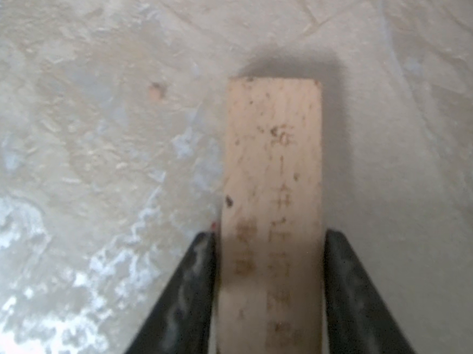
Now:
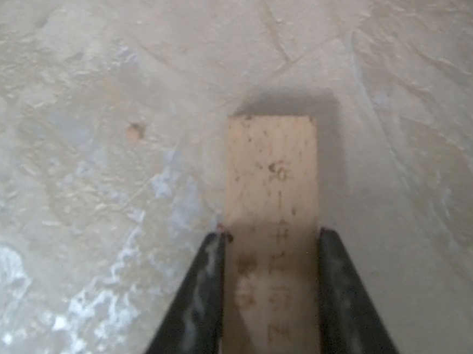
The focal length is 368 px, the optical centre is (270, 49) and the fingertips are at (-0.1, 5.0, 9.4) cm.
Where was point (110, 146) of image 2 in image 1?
[131, 105]
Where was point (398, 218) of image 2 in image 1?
[428, 188]
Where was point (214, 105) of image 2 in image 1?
[238, 66]
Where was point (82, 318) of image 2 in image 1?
[103, 275]
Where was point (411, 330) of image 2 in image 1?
[438, 302]
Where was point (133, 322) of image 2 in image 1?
[154, 281]
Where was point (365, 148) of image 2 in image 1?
[395, 115]
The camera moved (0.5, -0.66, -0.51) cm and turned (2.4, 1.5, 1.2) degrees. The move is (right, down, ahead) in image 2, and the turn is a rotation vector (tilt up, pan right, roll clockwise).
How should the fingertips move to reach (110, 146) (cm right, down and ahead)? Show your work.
Match in image 1: (131, 105)
Lens distortion: small, but non-square pixels can throw off triangulation
Estimated depth: about 10.8 cm
Right of the camera = (x - centre x) * depth / focal length = (110 - 270) * 10.8 / 368 = -4.7 cm
Down from the camera = (y - centre y) * depth / focal length = (146 - 49) * 10.8 / 368 = 2.8 cm
From the fingertips = (right, down, depth) - fingertips = (-4.7, 2.8, 10.8) - (-0.1, 5.0, 9.4) = (-4.6, -2.2, 1.4) cm
Between the fingers? no
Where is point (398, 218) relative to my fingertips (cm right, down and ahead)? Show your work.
Match in image 1: (428, 188)
Lens distortion: small
Corrected for the turn = (428, 188) rotated by (-2.4, -1.5, -1.2) degrees = (422, 201)
Shift in x = 422 - 398 = 24 px
Pixels from centre = 422 - 270 = 152 px
Depth = (focal length * move right - pixels from centre * move ahead) / shift = (368 * 0.5 - 152 * (-0.51)) / 24 = (184 - (-77.52)) / 24 = 261.52 / 24 = 10.9 cm
Right of the camera: about 3.8 cm
Down from the camera: about 4.7 cm
From the fingertips = (right, down, depth) - fingertips = (3.8, 4.7, 10.9) - (-0.1, 5.0, 9.4) = (3.9, -0.3, 1.5) cm
Between the fingers? maybe
